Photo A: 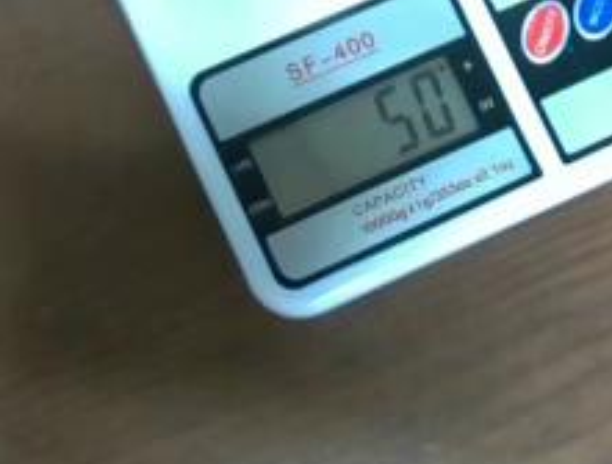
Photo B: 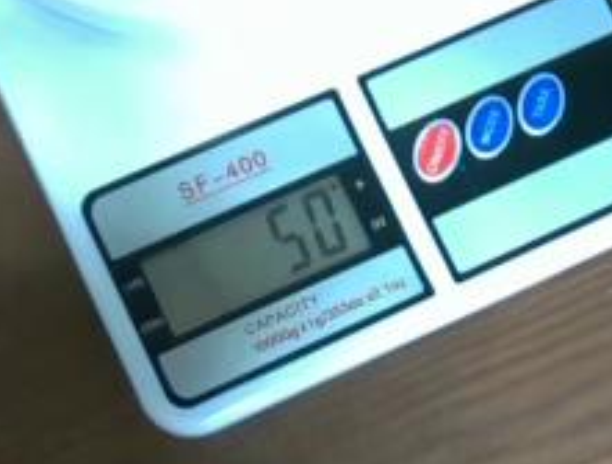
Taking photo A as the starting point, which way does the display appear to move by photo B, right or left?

left

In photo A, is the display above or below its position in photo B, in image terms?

above

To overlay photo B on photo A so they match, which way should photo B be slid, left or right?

right

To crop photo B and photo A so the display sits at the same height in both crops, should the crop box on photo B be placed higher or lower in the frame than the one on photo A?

lower

